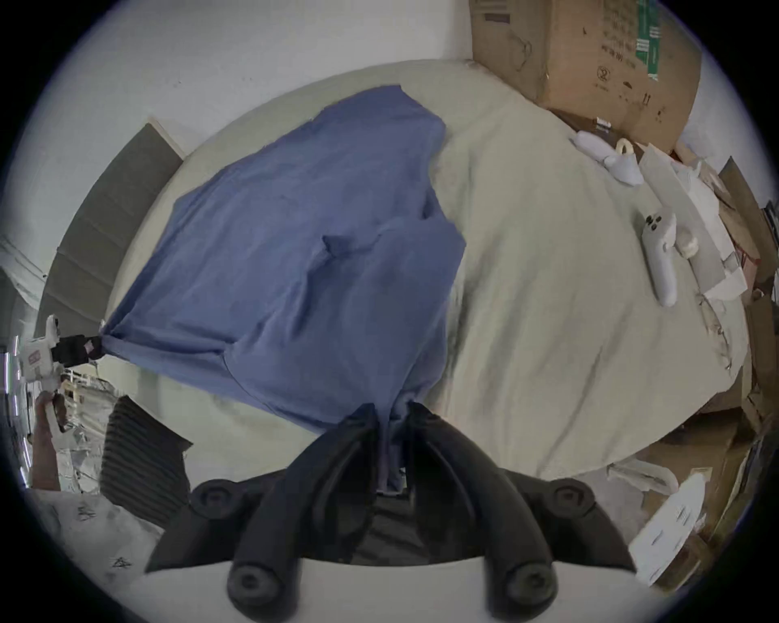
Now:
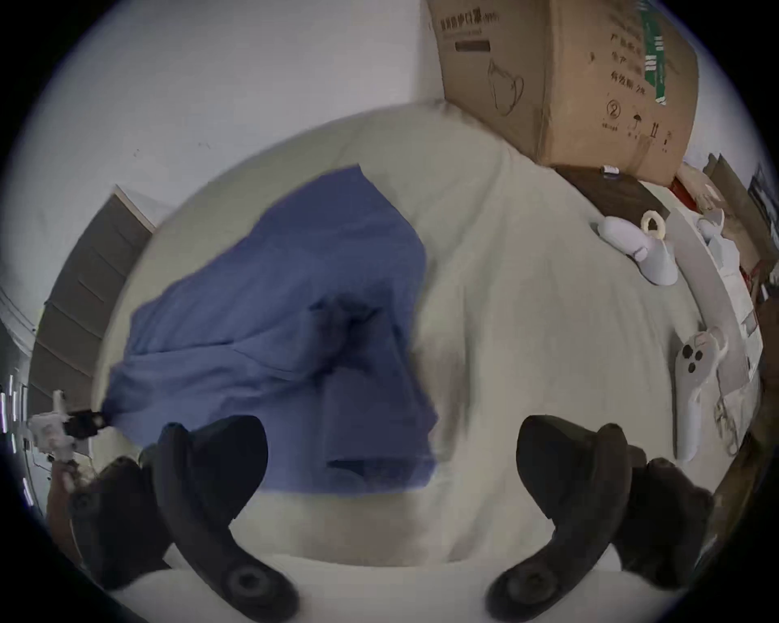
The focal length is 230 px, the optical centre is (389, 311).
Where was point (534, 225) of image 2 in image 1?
[523, 128]
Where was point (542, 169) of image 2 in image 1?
[540, 108]
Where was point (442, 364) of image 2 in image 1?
[453, 170]
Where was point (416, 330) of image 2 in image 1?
[437, 156]
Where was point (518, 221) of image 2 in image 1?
[511, 125]
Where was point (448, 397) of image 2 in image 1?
[457, 183]
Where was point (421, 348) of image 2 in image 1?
[440, 163]
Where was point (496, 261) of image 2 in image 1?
[492, 137]
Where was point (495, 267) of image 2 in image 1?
[491, 139]
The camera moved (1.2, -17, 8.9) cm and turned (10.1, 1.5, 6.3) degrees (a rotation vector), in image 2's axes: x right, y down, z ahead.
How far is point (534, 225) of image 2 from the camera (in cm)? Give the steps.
Match in image 1: (523, 128)
Lens distortion: too large to triangulate
Depth: about 21.8 cm
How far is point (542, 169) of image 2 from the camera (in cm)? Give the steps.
Match in image 1: (540, 108)
Lens distortion: too large to triangulate
Depth: about 27.4 cm
